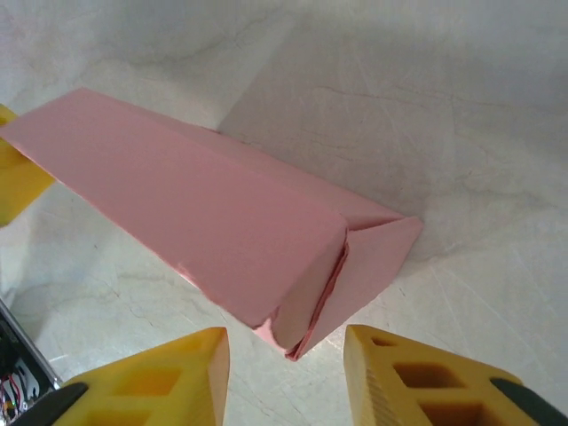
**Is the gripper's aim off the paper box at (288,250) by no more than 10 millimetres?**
nope

